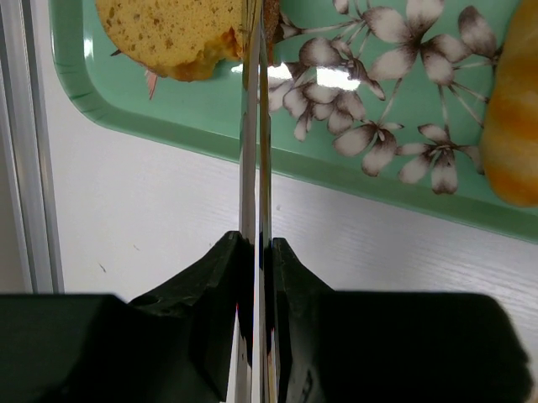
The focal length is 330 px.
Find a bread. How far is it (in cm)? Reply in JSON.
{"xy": [508, 144], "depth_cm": 15.4}
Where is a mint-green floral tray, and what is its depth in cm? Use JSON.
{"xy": [382, 83], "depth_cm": 18.2}
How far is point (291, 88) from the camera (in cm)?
19.7
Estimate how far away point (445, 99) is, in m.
0.176
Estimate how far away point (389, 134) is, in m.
0.191
